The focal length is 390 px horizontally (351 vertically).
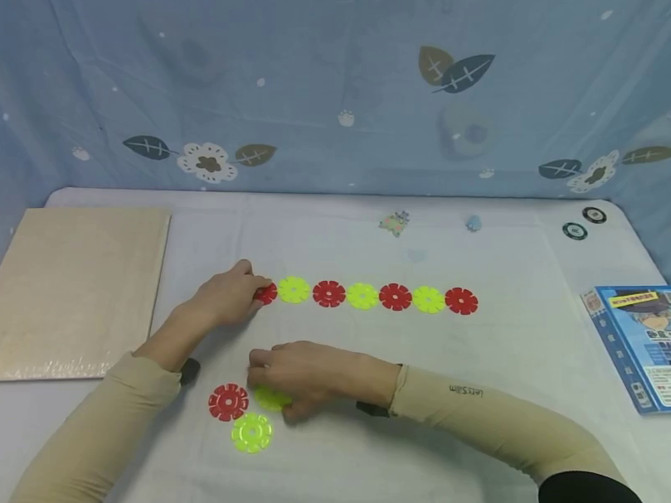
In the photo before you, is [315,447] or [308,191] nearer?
[315,447]

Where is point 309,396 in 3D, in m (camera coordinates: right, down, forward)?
(-0.029, 0.175, 0.411)

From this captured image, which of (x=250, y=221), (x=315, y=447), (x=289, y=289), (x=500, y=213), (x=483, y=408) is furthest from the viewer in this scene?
(x=500, y=213)

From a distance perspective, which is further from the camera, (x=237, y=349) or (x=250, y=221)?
(x=250, y=221)

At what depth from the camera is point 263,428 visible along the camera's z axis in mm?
443

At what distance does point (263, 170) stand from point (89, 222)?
28.7 cm

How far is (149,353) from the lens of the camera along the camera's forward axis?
1.218ft

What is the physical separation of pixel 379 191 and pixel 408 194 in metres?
0.053

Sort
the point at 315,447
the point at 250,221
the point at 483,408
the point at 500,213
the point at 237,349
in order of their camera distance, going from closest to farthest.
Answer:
the point at 483,408, the point at 315,447, the point at 237,349, the point at 250,221, the point at 500,213

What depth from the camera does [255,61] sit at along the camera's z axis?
46.9 cm

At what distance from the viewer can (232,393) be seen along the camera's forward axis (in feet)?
1.516

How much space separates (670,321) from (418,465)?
0.418m

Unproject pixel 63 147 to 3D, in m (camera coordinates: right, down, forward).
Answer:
(-0.411, -0.174, 0.562)

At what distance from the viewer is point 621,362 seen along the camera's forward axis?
539 mm

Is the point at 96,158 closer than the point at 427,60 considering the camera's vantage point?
No

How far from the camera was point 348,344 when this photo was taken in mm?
527

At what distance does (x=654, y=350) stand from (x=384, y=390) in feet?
1.305

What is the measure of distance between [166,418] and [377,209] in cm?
46.7

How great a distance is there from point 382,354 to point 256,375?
184 millimetres

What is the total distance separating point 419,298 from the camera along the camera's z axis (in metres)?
0.580

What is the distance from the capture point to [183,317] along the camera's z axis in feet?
1.305

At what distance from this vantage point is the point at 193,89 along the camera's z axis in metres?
0.501

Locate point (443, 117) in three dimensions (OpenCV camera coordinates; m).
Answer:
(0.139, -0.194, 0.528)
